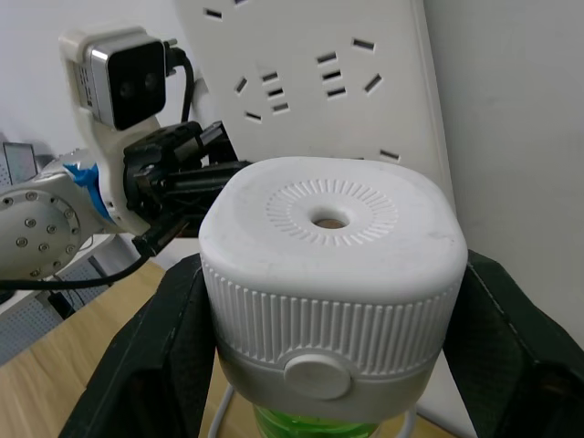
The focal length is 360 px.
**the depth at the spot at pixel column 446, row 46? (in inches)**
About 5.2 in.

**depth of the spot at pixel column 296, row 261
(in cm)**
About 6.5 cm.

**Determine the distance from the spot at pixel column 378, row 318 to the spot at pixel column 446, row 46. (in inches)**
About 4.5 in.

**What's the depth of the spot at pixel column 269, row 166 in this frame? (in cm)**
About 10.2 cm.

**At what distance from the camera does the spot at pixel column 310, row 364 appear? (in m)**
About 0.068 m.

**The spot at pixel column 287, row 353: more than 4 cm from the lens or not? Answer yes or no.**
Yes.

